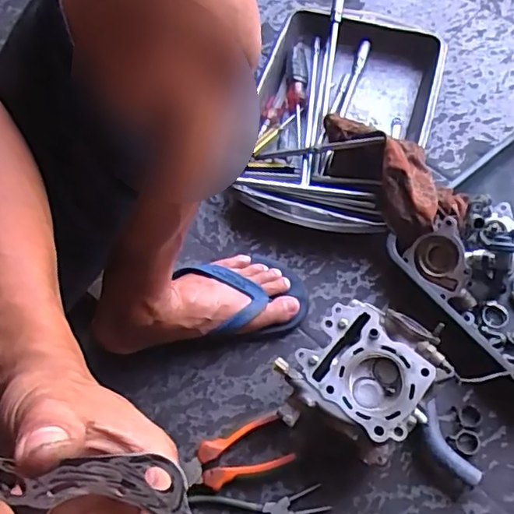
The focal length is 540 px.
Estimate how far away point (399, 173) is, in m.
0.670
